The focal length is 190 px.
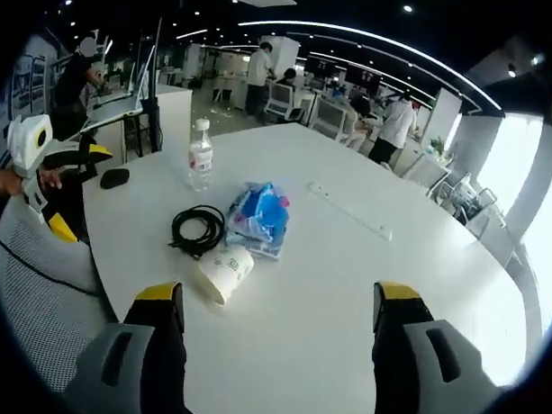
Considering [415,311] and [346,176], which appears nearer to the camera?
[415,311]

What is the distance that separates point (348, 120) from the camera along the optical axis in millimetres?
1945

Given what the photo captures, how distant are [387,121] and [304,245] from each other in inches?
98.95

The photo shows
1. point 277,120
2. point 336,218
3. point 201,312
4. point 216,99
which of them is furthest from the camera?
point 216,99

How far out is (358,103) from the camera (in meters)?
1.798

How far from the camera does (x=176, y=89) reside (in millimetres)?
1623

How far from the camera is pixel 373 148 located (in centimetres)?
244.5

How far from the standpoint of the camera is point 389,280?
359 mm

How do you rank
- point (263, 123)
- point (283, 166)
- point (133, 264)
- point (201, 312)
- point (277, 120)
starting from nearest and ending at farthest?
point (201, 312) < point (133, 264) < point (283, 166) < point (277, 120) < point (263, 123)

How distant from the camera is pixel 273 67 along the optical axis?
9.526 ft

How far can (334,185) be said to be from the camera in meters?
0.620

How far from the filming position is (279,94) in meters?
2.611

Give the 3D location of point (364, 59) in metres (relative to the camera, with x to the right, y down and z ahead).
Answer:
(2.607, -4.330, 3.923)

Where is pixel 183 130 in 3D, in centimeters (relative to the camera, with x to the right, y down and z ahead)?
(-104.3, -85.2, 184.5)

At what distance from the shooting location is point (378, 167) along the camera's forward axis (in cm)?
89.2

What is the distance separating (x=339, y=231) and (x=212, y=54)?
6348mm

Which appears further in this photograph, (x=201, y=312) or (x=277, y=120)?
(x=277, y=120)

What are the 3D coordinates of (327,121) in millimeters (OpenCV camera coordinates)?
(642, -1074, 2158)

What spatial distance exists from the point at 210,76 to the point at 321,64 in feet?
12.134

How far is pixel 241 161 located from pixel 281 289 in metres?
0.436

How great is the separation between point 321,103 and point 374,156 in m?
1.076

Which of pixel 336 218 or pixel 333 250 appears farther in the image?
pixel 336 218

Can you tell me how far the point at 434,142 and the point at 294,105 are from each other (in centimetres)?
251.8
